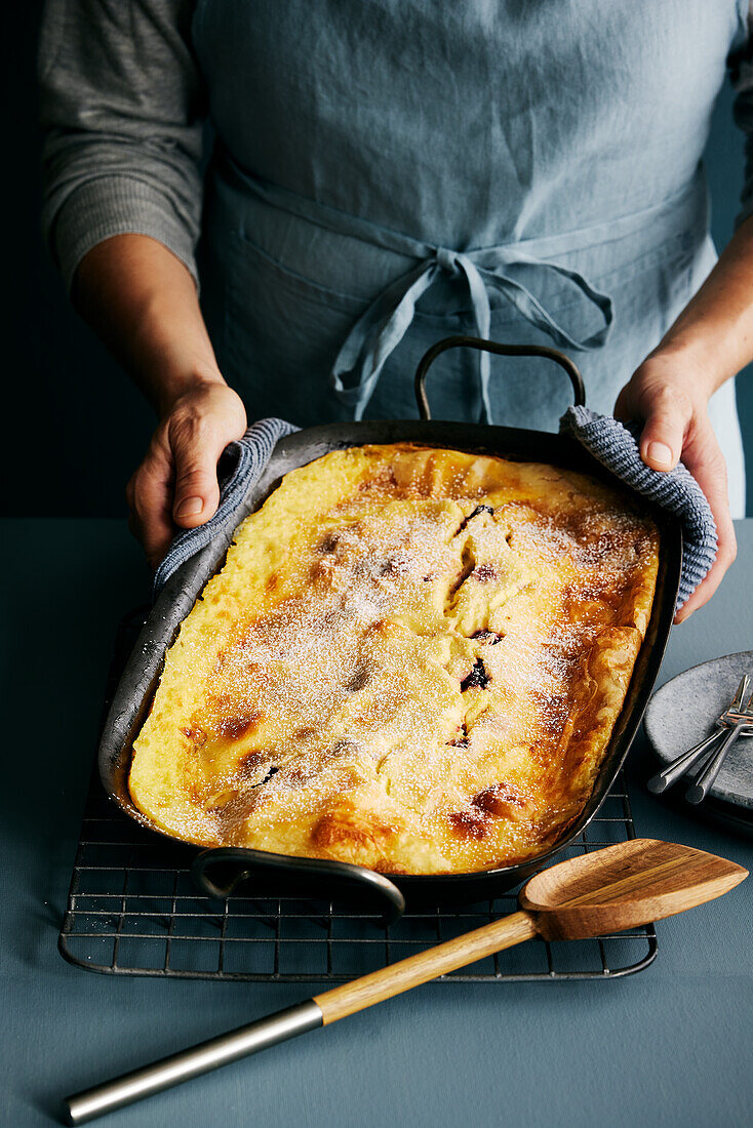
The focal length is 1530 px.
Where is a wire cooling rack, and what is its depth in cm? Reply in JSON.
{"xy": [289, 932], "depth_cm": 86.2}
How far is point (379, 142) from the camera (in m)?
1.186
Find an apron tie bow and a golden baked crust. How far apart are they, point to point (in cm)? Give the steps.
Apron tie bow: at (476, 284), depth ≈ 121.3 cm
Golden baked crust: at (401, 666), depth ≈ 95.6 cm
Gap across the image ≈ 29.2 cm
Depth gap = 121.3 − 95.6 = 25.7 cm
Straight-line distance = √(gap across the image² + depth gap²) = √(29.2² + 25.7²) = 38.9 cm
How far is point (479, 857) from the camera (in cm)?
83.2
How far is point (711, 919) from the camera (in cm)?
87.3
